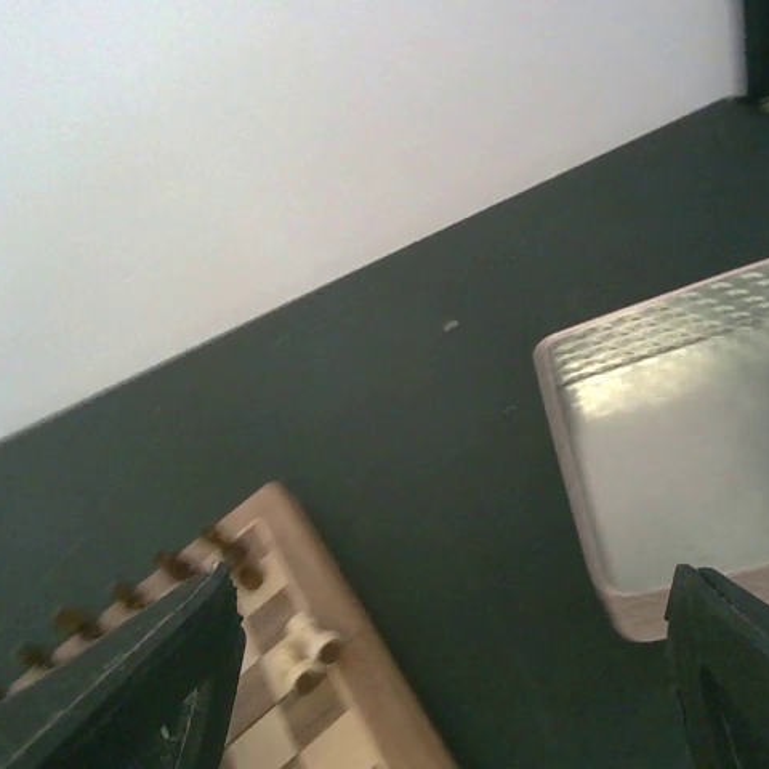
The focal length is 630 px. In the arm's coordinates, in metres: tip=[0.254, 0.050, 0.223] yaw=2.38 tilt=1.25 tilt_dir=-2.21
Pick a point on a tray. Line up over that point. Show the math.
Tray: pixel (753, 420)
Going straight down, the gripper lands: below the image
Offset right in the image ~ 0.099 m
Offset up in the image ~ 0.187 m
Image right, in the arm's axes = (cos(yaw), sin(yaw)) = (cos(2.38), sin(2.38)) = (-0.724, 0.690)
Image up, in the arm's axes = (-sin(yaw), cos(yaw)) = (-0.690, -0.724)
Move = offset right * image right + offset up * image up = 0.099 * (-0.724, 0.690) + 0.187 * (-0.690, -0.724) = (-0.201, -0.067) m
Goal = tip + move = (0.254, 0.050) + (-0.201, -0.067) = (0.053, -0.017) m
Length of the move = sqrt((-0.201)**2 + (-0.067)**2) = 0.212 m
Lined up before moving (within 0.02 m)? 0.212 >= 0.02, so no
